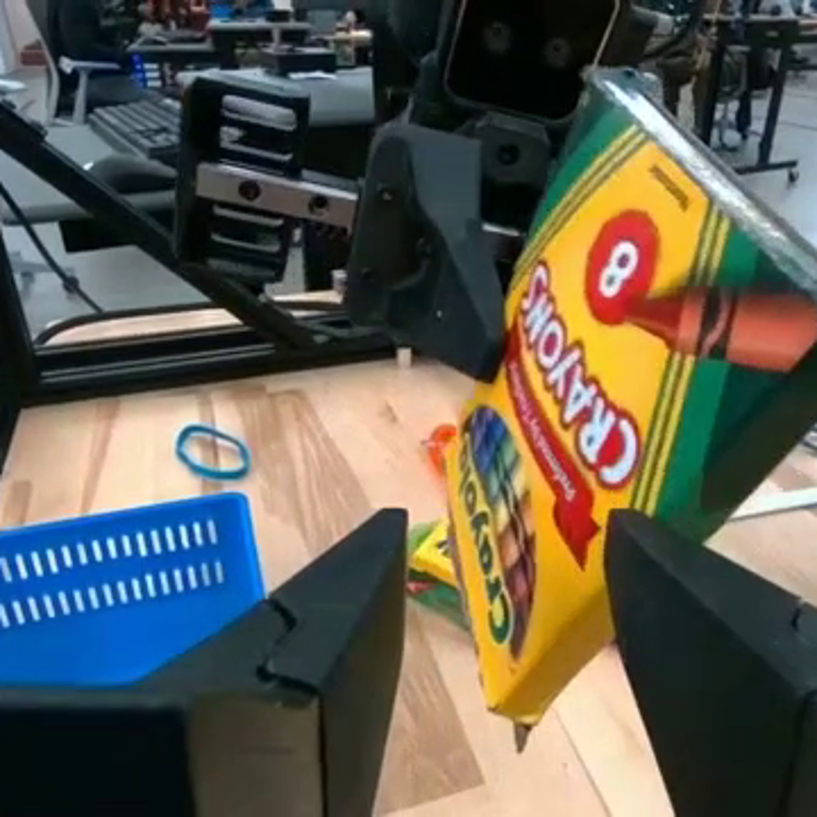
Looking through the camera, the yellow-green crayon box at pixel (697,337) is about 9.8 cm away.
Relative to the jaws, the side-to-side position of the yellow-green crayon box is 2.4 cm right.
